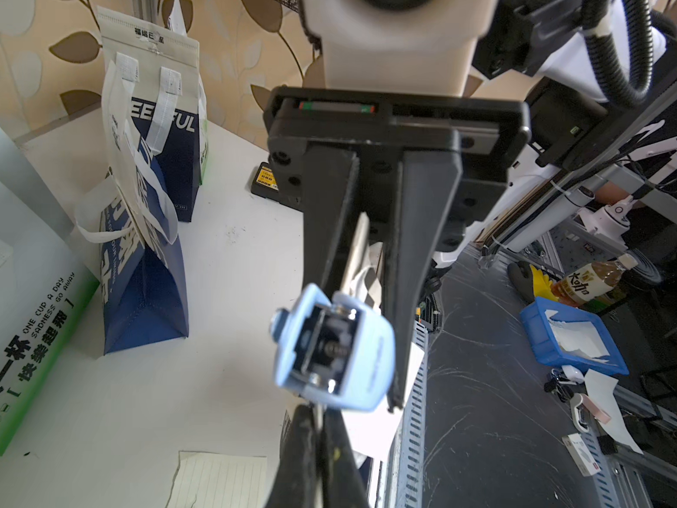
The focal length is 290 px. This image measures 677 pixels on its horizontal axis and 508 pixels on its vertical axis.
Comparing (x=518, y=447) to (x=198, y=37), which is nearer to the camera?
(x=518, y=447)

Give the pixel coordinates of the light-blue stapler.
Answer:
[331,352]

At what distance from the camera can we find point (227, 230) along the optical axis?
21.58 inches

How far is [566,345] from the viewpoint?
2.161 ft

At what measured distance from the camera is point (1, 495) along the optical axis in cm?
26.2

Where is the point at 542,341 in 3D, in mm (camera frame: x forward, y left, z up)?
(657, -433, -175)

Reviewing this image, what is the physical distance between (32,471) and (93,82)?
27.37 inches

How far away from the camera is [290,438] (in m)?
0.08

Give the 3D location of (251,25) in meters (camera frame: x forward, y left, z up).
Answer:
(0.642, 0.198, 0.479)

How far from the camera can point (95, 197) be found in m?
0.35

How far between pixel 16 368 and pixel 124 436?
5.11 inches

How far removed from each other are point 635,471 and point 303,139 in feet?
2.77

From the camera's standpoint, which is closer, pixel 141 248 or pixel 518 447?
pixel 141 248

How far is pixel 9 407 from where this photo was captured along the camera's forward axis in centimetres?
27.0

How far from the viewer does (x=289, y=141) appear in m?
0.12

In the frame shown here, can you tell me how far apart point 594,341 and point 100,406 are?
93.8cm

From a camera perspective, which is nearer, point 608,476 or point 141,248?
point 141,248

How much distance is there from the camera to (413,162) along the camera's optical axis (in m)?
0.11
